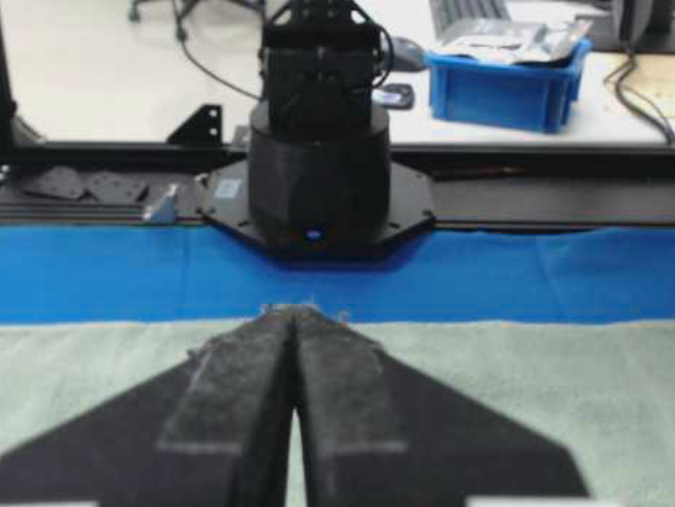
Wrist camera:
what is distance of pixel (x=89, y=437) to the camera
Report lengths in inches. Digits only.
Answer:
3.6
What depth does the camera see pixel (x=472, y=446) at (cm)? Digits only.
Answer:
8.9
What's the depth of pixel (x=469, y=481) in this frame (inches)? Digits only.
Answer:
3.2
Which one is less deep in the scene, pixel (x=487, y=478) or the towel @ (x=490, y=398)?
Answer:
pixel (x=487, y=478)
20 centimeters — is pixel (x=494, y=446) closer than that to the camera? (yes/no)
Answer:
yes
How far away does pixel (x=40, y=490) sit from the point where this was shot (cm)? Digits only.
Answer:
7.9
